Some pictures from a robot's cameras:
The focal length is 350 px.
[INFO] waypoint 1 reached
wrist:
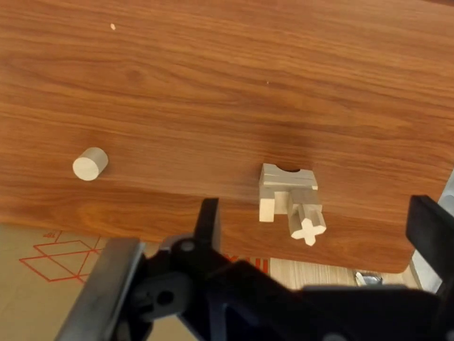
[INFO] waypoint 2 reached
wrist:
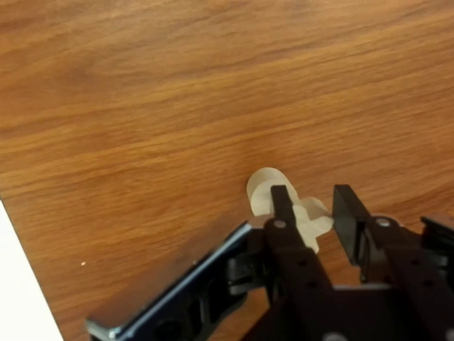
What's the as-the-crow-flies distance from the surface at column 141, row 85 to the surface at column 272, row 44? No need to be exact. 8 cm.
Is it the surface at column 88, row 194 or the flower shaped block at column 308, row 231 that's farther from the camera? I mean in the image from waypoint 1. The surface at column 88, row 194.
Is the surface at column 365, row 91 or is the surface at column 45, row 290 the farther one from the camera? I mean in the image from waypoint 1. The surface at column 45, row 290.
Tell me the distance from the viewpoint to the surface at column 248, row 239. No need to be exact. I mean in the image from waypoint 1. 46 cm.
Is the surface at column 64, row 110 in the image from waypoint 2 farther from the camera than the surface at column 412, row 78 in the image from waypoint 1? Nope.
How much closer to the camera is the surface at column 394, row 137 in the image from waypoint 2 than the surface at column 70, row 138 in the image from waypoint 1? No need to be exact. 19 cm.
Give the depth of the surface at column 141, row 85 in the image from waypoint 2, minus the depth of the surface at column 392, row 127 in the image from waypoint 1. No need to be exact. -17 cm.
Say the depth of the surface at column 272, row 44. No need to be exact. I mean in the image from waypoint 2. 21 cm.
